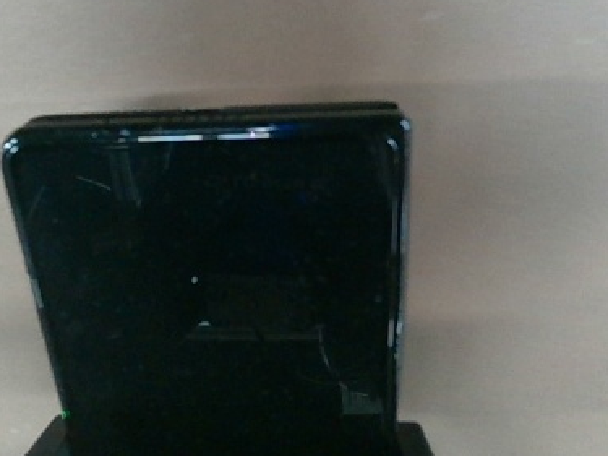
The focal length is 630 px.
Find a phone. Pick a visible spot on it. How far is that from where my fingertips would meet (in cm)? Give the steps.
Where the fingertips would meet: at (243, 443), depth ~ 16.4 cm
Phone: at (213, 252), depth ~ 11.5 cm
Ahead = object depth - fingertip depth = 11.5 - 16.4 = -4.9 cm
Right of the fingertips ~ -0.2 cm
Down from the fingertips ~ -5.3 cm
Total distance = sqrt(ahead**2 + right**2 + down**2) = sqrt((-4.9)**2 + (-0.2)**2 + (-5.3)**2) = 7.2 cm
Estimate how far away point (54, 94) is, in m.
0.156
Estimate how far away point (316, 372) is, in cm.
12.4
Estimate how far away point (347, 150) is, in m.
0.106
